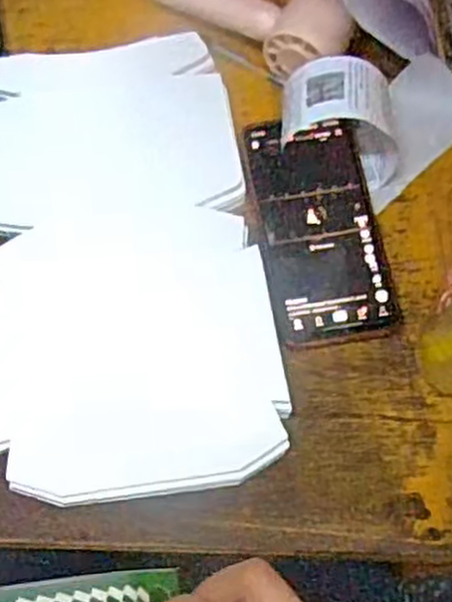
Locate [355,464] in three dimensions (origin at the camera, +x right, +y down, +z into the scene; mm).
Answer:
(80, 101, 466)

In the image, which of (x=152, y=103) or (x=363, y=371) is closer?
(x=363, y=371)

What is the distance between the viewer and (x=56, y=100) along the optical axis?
21.76 inches

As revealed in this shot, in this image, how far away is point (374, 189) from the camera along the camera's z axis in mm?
541

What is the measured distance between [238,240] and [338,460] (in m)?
0.160

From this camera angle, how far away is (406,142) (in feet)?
1.808

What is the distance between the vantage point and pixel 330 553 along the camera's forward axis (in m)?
0.449

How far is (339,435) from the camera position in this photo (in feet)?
1.546

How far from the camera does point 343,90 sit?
1.679 feet

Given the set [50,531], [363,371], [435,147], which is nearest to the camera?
[50,531]

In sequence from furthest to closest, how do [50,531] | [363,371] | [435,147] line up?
1. [435,147]
2. [363,371]
3. [50,531]

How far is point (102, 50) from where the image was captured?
22.32 inches

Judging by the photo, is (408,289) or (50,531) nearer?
(50,531)

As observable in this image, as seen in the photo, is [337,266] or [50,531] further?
[337,266]

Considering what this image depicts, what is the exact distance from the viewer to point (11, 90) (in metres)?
0.549

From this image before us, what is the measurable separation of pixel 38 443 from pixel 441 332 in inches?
9.85

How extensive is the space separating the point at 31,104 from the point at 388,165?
0.844ft

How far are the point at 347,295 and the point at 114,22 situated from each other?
284mm

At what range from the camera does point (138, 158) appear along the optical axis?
0.545 m

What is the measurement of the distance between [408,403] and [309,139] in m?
0.195

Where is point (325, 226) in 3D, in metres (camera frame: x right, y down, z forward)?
(0.066, -0.049, 0.520)

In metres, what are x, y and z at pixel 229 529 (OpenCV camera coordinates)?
(0.002, 0.141, 0.454)

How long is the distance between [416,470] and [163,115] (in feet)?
0.989
